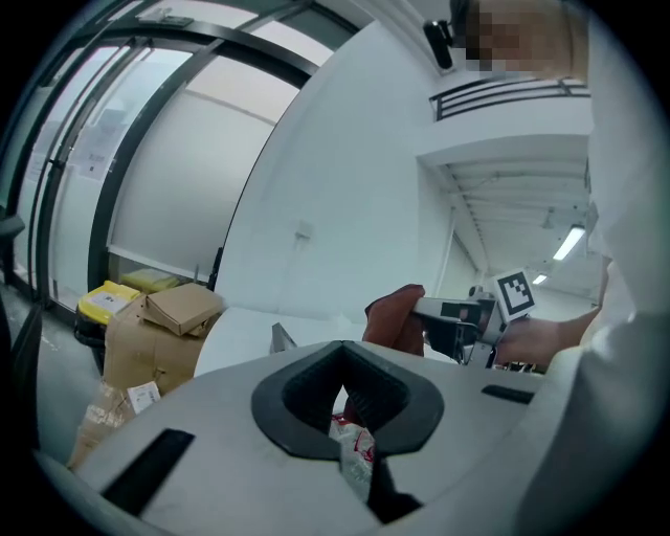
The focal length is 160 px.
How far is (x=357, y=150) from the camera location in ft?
3.095

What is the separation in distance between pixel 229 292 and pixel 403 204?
1422 mm

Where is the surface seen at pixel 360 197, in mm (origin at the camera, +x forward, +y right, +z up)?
(1021, 158, 470)

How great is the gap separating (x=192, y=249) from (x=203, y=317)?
0.608 meters

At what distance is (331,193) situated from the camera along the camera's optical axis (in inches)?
35.59

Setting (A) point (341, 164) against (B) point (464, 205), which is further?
(B) point (464, 205)

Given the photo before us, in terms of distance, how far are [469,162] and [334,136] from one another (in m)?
1.513

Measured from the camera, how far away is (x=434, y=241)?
1706 millimetres

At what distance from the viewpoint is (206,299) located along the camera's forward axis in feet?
1.788

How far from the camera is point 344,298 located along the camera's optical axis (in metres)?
1.080

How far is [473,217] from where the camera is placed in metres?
2.181

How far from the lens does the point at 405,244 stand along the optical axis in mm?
1367

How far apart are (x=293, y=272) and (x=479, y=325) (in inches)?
32.66

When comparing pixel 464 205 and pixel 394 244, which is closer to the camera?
pixel 394 244

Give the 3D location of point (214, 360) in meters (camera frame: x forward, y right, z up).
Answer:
(0.342, -0.353, -0.271)

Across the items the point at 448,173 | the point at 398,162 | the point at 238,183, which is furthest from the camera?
the point at 448,173

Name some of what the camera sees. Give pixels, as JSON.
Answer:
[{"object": "boxes", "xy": [157, 325]}, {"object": "cloth", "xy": [396, 320]}]

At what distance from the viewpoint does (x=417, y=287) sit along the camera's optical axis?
224 mm
